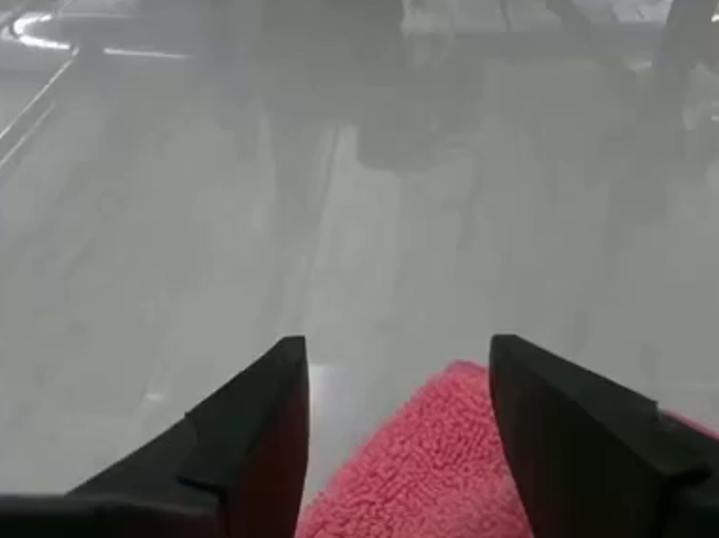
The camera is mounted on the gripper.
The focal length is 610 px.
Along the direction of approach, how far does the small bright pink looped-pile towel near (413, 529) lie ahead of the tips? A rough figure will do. About 2 cm.
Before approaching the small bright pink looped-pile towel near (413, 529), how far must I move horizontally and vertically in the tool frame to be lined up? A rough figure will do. Right by 1 cm, then down by 6 cm.
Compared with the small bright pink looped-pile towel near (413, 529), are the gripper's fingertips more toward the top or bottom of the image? Top.
